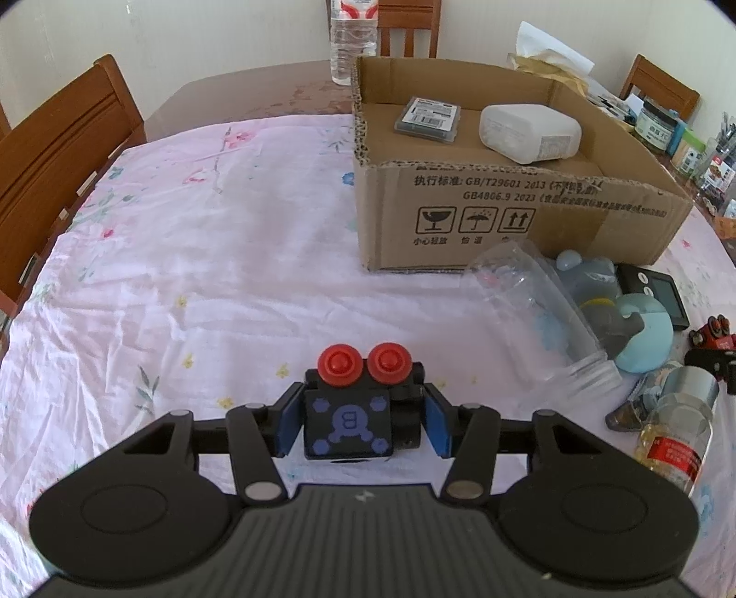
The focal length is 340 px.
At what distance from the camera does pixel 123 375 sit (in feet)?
0.53

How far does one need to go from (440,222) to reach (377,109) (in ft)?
0.73

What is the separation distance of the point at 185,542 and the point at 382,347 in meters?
0.11

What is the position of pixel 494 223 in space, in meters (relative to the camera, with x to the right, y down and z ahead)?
(0.072, -0.047, 0.175)

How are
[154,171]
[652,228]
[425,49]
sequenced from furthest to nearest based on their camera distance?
[425,49]
[154,171]
[652,228]

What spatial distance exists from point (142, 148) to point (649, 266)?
55.3 centimetres

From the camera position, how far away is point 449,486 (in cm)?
6.1

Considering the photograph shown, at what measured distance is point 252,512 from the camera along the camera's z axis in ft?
0.17

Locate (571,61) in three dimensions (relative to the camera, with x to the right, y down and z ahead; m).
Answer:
(0.315, -0.377, 0.346)

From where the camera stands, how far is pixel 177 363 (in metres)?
0.17

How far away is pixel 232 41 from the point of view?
0.87 meters

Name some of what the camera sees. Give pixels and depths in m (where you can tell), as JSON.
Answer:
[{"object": "white plastic container", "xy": [529, 134], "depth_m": 0.230}, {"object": "black toy train", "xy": [354, 419], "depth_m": 0.128}, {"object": "grey flat case", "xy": [428, 120], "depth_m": 0.282}, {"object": "cardboard box", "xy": [506, 212], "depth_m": 0.169}, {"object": "small capsule bottle", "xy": [676, 433]}, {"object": "clear bag", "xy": [534, 304]}]

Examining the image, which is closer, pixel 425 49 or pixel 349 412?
pixel 349 412

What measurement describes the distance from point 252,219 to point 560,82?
381mm

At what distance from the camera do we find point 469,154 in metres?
0.26

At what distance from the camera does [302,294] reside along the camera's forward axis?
0.20 meters

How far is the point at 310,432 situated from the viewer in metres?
0.13

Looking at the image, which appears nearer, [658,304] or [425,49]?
[658,304]
